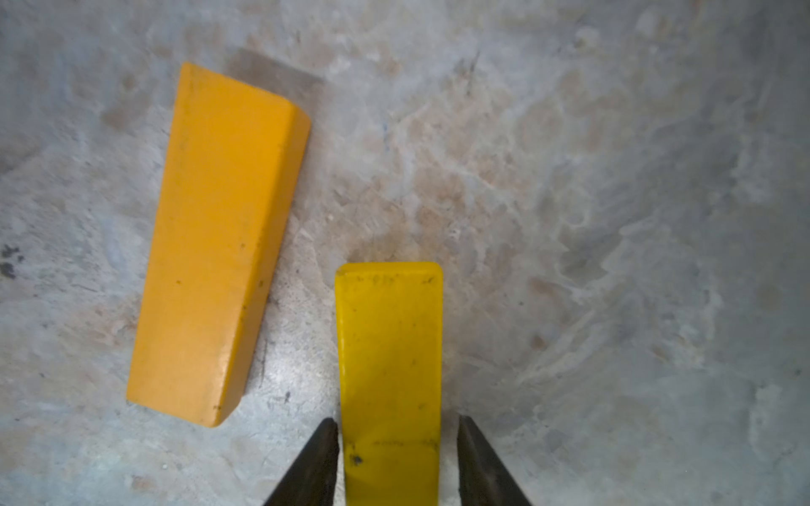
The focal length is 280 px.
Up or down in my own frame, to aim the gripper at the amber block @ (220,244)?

Up.

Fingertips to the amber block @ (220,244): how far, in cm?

Around 7.7 centimeters.

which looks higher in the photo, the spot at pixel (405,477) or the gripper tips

The gripper tips.

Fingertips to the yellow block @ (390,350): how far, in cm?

Around 3.3 centimeters.

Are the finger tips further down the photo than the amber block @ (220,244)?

Yes.

